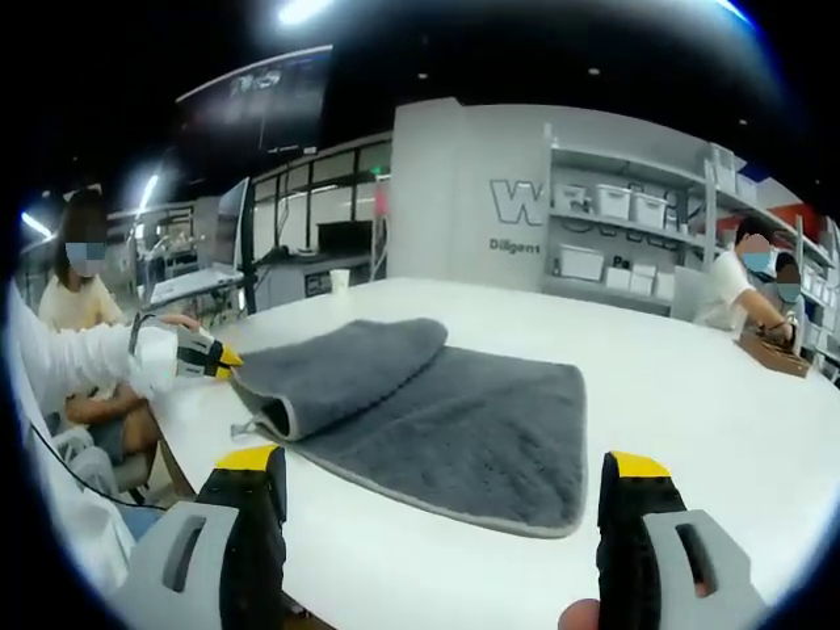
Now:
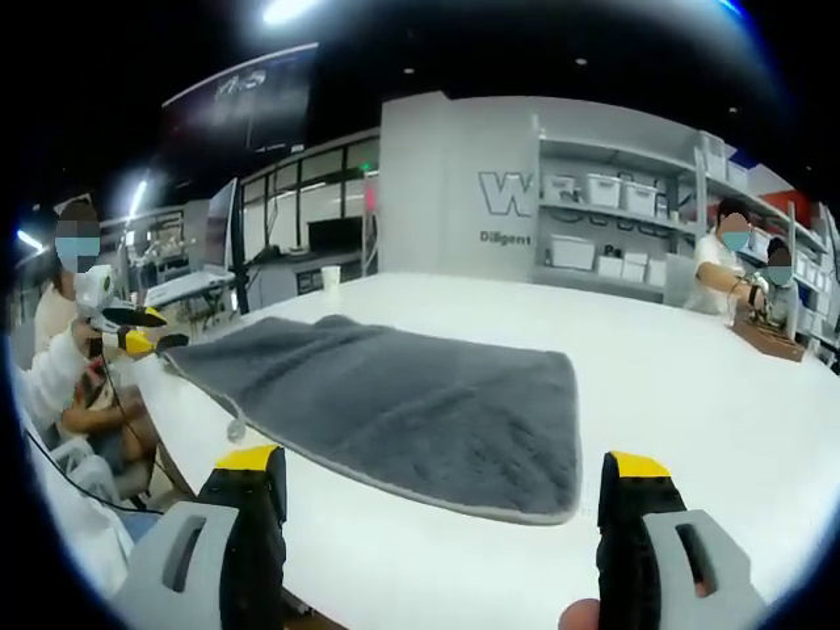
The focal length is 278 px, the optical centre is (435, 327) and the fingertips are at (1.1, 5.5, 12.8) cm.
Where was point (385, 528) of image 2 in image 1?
[389, 534]
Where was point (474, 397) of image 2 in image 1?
[484, 406]
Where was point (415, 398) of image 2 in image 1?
[425, 406]
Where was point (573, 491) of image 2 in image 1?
[577, 506]
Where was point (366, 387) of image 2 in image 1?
[376, 393]
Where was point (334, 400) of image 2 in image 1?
[342, 405]
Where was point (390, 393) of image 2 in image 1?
[400, 399]
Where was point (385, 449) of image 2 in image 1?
[392, 455]
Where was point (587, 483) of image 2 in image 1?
[592, 497]
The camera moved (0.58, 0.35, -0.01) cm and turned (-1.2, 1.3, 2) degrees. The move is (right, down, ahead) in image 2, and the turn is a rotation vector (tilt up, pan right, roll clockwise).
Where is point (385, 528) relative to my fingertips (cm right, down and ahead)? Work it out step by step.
Same point in image 1: (389, 534)
Lens distortion: too large to triangulate
Depth by eye ≈ 16.8 cm
Right of the camera ≈ -3.8 cm
Down from the camera ≈ 15.2 cm
Offset = (right, down, depth) - fingertips = (-3.8, 15.2, 16.8) - (1.1, 5.5, 12.8) = (-4.9, 9.7, 4.0) cm
Would the fingertips close on that exact spot? no
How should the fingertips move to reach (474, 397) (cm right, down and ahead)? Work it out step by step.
Same point in image 1: (484, 406)
Lens distortion: small
With the camera's turn undone = (484, 406) rotated by (1.2, -1.3, -2) degrees = (480, 398)
Parallax in x = 480 - 474 = 6 px, too small to triangulate
Depth by eye ≈ 33.6 cm
Right of the camera ≈ 4.9 cm
Down from the camera ≈ 8.6 cm
Offset = (right, down, depth) - fingertips = (4.9, 8.6, 33.6) - (1.1, 5.5, 12.8) = (3.8, 3.1, 20.8) cm
Would the fingertips close on that exact spot? no
